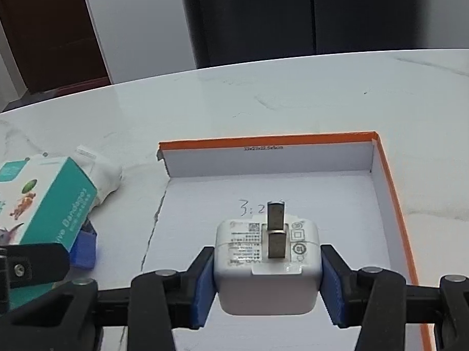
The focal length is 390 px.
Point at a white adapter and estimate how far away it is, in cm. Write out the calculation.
Pixel: (266, 258)
Opposite edges: (214, 258), (320, 258)
Size in the image = 320 - 214 = 106 px
True size ~ 3.5 cm
Depth = focal length * true size / size in the image = 390 * 3.5 / 106 = 12.9 cm
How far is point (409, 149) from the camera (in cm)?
43.3
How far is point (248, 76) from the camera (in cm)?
60.7
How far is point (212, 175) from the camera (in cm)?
42.4
